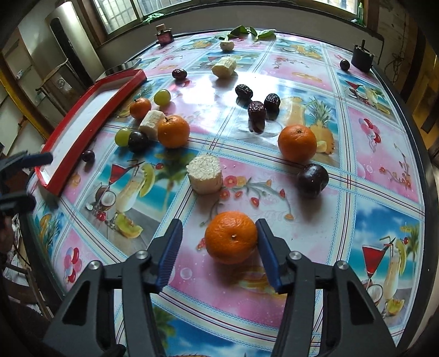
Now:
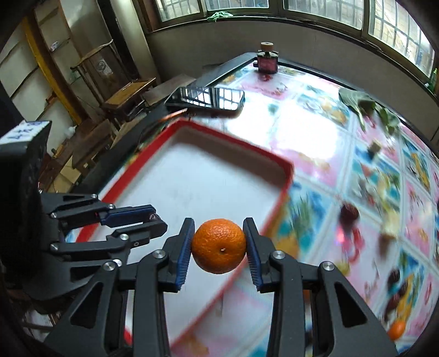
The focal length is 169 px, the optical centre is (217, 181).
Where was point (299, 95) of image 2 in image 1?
[179, 46]
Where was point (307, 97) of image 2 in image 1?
[185, 45]
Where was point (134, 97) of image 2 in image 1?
hidden
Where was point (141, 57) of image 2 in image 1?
[94, 70]
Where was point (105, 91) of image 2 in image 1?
[67, 105]
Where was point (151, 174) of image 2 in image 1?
[83, 112]
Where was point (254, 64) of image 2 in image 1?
[157, 42]
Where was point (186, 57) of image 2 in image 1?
hidden
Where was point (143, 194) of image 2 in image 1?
[77, 121]
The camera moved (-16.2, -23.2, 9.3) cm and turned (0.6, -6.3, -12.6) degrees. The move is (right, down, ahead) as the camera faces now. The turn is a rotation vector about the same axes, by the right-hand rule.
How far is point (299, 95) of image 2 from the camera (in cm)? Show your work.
In image 1: (179, 46)
Lens distortion: too large to triangulate
Depth ≈ 31.0 cm
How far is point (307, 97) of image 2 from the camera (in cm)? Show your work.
In image 1: (185, 45)
Lens distortion: too large to triangulate
Depth ≈ 30.3 cm
